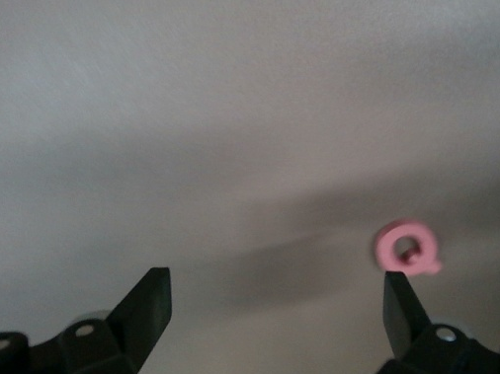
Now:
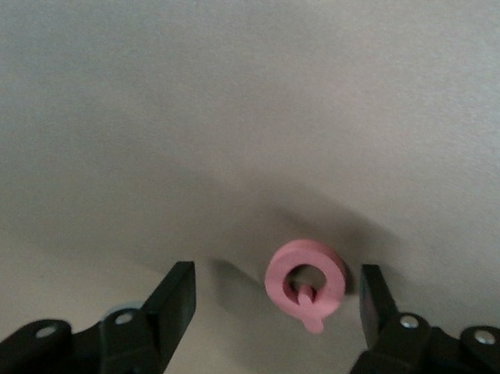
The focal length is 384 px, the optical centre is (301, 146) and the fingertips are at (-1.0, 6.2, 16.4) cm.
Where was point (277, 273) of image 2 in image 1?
[383, 248]
